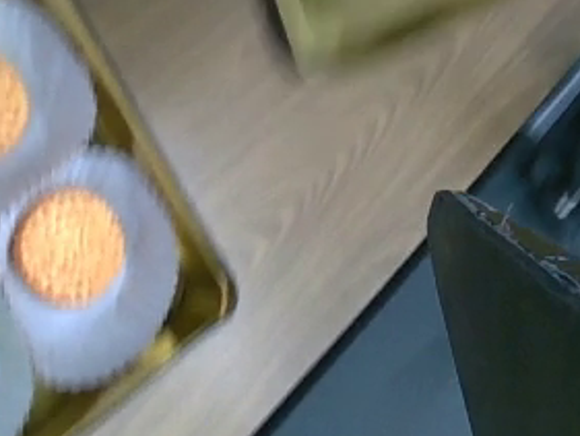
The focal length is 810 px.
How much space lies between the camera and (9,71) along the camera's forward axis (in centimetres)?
32.8

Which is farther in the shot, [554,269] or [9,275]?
[9,275]

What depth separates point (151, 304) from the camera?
353mm

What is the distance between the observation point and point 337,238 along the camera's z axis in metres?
0.442

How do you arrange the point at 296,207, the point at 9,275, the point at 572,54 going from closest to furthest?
1. the point at 9,275
2. the point at 296,207
3. the point at 572,54

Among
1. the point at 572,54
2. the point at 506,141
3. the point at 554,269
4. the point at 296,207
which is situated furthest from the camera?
the point at 572,54

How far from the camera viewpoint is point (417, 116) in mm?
480

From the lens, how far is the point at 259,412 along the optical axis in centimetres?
41.0

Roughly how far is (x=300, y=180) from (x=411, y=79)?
103 millimetres

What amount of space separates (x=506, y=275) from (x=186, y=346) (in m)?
0.237

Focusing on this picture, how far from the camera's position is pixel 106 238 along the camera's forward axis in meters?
0.350

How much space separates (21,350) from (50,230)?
0.051 metres

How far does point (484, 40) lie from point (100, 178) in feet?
0.924

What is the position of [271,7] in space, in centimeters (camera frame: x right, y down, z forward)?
(-1.0, -11.3, 42.5)

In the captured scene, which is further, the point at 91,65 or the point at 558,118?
the point at 558,118

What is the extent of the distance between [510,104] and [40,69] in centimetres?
31.1

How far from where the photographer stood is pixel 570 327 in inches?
3.82

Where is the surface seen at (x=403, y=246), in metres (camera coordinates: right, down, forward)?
(0.063, 0.015, 0.468)

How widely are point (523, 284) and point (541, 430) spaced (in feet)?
0.059

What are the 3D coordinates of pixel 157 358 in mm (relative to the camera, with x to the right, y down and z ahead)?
(-56, 58, 342)

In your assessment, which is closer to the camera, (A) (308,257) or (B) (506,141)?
(A) (308,257)

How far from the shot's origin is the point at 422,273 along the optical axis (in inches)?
18.58

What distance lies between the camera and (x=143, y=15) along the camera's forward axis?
15.04 inches
